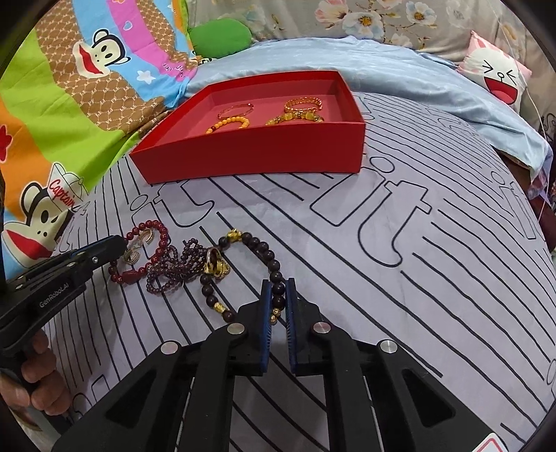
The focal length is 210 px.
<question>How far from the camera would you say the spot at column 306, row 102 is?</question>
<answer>30.1 cm</answer>
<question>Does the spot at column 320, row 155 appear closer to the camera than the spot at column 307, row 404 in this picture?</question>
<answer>No</answer>
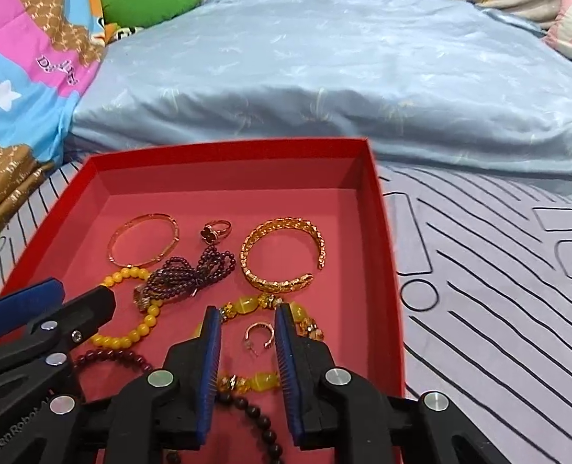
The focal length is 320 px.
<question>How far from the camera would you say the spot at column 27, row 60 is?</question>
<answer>36.3 cm</answer>
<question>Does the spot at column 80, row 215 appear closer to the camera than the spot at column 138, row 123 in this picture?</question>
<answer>Yes</answer>
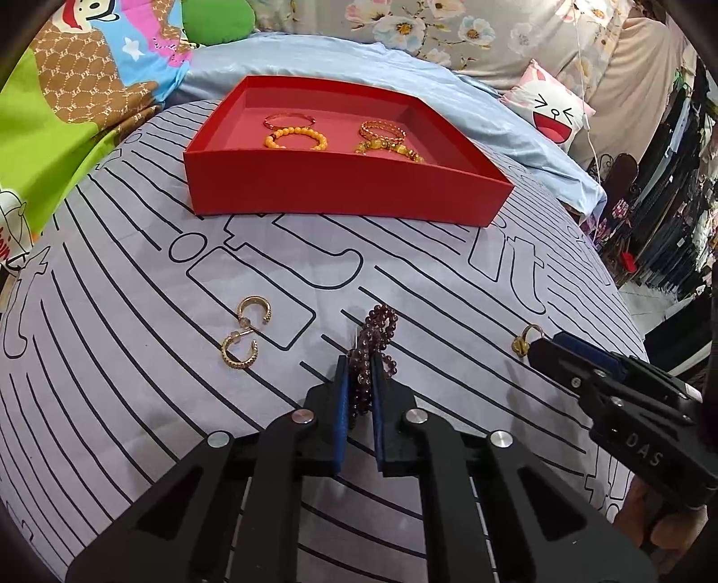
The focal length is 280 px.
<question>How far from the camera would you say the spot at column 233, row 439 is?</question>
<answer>6.6 cm</answer>
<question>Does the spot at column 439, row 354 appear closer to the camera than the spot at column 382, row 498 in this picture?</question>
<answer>No</answer>
